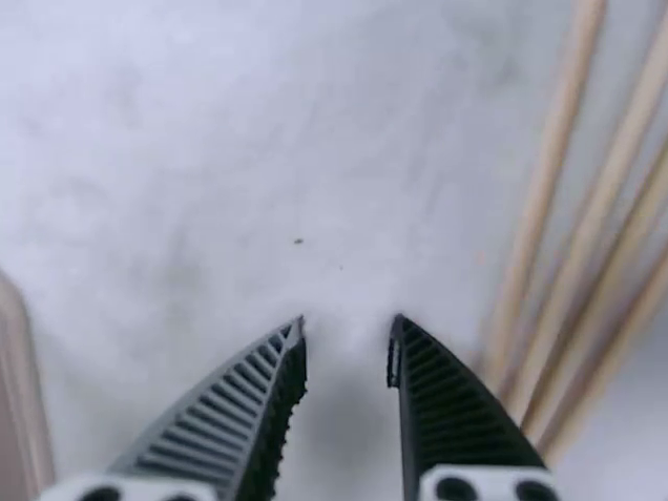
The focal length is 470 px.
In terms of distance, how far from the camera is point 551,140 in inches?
4.20

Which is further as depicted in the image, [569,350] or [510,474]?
[569,350]

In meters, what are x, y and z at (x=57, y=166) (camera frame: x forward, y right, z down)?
(0.117, -0.068, -0.021)

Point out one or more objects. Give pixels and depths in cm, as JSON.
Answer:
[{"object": "loose chopsticks", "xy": [578, 262], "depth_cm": 11.7}]

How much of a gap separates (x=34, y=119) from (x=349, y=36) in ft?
0.252

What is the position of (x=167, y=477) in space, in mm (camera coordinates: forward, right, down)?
(78, -27, 37)

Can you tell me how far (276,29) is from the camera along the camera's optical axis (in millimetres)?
103

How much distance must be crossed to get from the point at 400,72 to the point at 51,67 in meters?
0.079

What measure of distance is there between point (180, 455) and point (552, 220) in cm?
9.5

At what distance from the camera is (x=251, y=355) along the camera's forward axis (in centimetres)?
11.0

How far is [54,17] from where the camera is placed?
4.13 inches

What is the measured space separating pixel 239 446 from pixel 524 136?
88 mm

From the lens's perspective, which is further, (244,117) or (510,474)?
(244,117)

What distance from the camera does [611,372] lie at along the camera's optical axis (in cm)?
12.7

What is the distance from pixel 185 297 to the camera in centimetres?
12.9

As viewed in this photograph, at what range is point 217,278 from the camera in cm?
12.6

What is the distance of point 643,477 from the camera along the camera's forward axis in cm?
14.1
